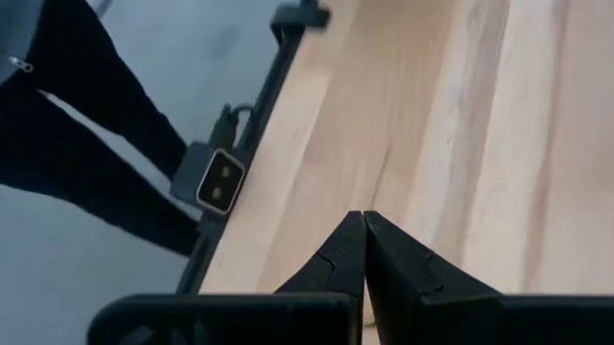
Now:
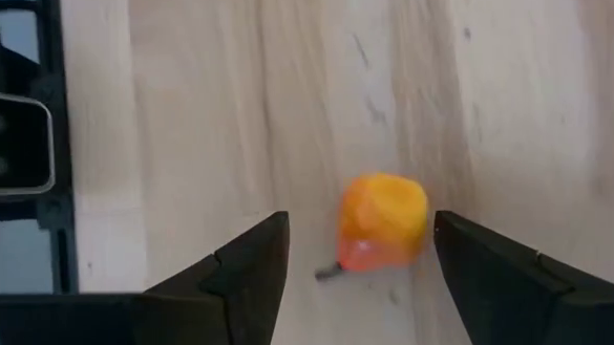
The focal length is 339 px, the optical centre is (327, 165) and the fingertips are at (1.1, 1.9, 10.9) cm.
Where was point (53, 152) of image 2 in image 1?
[235, 194]
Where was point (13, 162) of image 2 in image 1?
[222, 193]
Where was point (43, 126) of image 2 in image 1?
[239, 178]
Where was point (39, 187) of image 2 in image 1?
[223, 211]
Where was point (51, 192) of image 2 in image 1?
[223, 215]
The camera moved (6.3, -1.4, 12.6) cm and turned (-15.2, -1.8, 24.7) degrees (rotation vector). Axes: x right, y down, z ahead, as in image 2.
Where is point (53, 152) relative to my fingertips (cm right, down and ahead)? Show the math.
Match in image 1: (235, 194)
Lens distortion: small
Without the rotation = (235, 194) rotated by (15.2, 1.8, -24.7) degrees = (247, 140)
Shift in x = 247 - 53 = 194 px
Pixels from centre = 247 - 327 = -80 px
Depth = (focal length * move right - pixels from centre * move ahead) / shift = (339 * 6.3 - (-80) * 12.6) / 194 = (2135.7 - (-1008)) / 194 = 3143.7 / 194 = 16.2 cm
Right of the camera ≈ -13.3 cm
Down from the camera ≈ -0.6 cm
Offset = (right, down, depth) - fingertips = (-13.3, -0.6, 16.2) - (1.1, 1.9, 10.9) = (-14.4, -2.5, 5.3) cm
Between the fingers? no
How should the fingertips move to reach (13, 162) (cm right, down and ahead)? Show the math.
Match in image 1: (222, 193)
Lens distortion: small
Without the rotation = (222, 193) rotated by (15.2, 1.8, -24.7) degrees = (236, 144)
Shift in x = 236 - 13 = 223 px
Pixels from centre = 236 - 327 = -91 px
Depth = (focal length * move right - pixels from centre * move ahead) / shift = (339 * 6.3 - (-91) * 12.6) / 223 = (2135.7 - (-1146.6)) / 223 = 3282.3 / 223 = 14.7 cm
Right of the camera ≈ -13.9 cm
Down from the camera ≈ -0.2 cm
Offset = (right, down, depth) - fingertips = (-13.9, -0.2, 14.7) - (1.1, 1.9, 10.9) = (-15.0, -2.1, 3.8) cm
Between the fingers? no
